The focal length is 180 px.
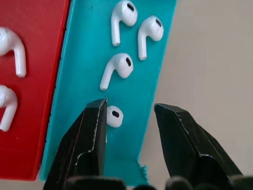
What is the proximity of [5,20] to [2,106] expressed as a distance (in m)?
0.057

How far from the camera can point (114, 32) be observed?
0.428 feet

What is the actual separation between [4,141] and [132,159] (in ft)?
0.314

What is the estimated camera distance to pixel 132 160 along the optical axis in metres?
0.145

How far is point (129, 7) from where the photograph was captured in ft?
0.417

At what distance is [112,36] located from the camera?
13.2 centimetres

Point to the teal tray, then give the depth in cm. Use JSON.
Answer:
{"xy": [85, 54], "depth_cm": 12.9}

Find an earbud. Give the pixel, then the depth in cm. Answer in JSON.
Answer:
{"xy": [113, 116], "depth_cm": 13.4}

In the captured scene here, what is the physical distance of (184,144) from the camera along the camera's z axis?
0.226 feet

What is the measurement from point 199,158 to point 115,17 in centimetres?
10.7

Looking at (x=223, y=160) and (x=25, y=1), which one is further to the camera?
(x=25, y=1)

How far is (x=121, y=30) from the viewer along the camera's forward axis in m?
0.136

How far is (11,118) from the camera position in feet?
0.390

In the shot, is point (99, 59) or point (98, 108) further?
point (99, 59)

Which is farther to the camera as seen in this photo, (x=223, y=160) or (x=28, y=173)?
(x=28, y=173)

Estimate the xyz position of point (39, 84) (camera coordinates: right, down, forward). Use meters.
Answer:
(-0.061, -0.008, 0.124)

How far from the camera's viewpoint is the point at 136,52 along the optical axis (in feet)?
0.460

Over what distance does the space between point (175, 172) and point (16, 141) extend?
0.362ft

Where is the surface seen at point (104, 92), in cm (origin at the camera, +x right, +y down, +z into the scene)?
(-1.7, -0.2, 13.7)
